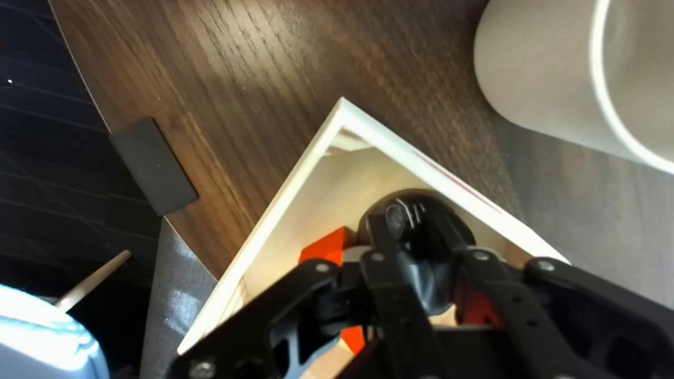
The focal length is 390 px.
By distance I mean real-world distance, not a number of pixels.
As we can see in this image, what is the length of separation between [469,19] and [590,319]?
141 millimetres

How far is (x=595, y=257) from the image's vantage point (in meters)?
0.227

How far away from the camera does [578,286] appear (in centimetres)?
10.9

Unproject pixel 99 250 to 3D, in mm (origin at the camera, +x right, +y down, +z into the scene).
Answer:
(-758, 185, 1219)

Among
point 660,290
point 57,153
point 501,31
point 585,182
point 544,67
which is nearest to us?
point 544,67

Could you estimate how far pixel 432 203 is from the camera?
176mm

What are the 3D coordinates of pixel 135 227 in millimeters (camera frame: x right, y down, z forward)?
(-627, 107, 1184)

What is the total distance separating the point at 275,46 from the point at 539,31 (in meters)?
0.119

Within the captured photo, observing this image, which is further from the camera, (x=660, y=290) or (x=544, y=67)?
(x=660, y=290)

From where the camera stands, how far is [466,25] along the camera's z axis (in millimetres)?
185

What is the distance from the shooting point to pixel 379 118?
0.200 m

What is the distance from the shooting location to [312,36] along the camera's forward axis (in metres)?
0.187

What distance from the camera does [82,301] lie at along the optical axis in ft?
4.222

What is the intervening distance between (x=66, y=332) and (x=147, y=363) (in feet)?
0.669

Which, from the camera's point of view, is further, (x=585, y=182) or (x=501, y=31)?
(x=585, y=182)

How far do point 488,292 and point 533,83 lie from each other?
0.239ft

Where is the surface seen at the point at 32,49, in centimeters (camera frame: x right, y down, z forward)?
(-81.3, -37.8, 102.2)

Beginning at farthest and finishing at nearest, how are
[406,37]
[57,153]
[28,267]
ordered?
1. [28,267]
2. [57,153]
3. [406,37]

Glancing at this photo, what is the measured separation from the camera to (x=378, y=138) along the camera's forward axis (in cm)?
14.2

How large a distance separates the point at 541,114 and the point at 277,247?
14.9cm

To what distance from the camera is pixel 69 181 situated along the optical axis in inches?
45.09

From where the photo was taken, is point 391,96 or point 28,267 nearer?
point 391,96

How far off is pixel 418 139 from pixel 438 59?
4.0 centimetres
